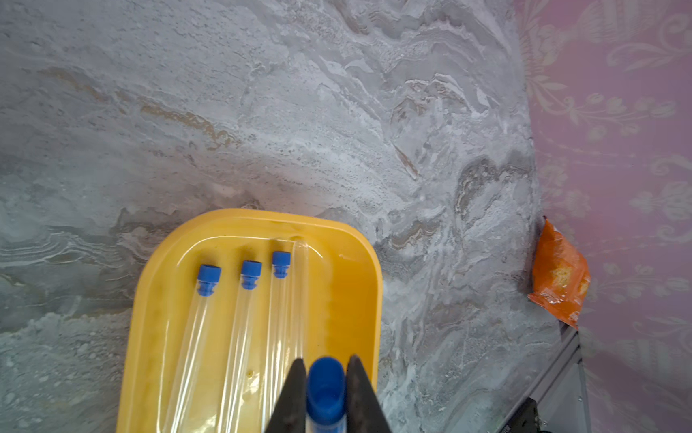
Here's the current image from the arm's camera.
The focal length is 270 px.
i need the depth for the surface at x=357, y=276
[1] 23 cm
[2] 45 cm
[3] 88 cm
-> [1] 23 cm
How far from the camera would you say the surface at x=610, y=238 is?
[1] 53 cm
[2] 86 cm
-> [1] 53 cm
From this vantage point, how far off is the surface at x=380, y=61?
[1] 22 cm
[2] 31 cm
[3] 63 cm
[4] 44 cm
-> [2] 31 cm
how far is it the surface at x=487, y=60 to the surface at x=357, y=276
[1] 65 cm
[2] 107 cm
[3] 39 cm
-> [3] 39 cm
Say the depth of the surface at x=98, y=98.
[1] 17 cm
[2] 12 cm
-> [1] 17 cm
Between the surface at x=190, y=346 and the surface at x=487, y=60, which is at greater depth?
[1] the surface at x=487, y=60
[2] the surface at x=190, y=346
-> [1] the surface at x=487, y=60
